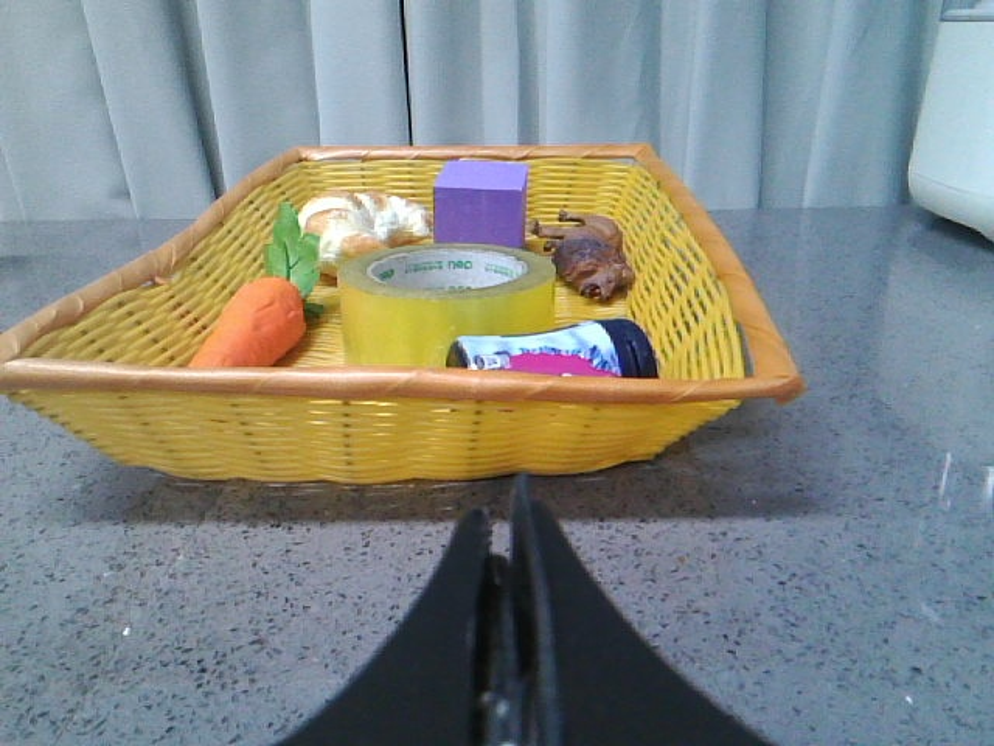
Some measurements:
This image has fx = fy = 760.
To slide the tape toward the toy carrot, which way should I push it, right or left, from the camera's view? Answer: left
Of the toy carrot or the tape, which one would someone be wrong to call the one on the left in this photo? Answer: the tape
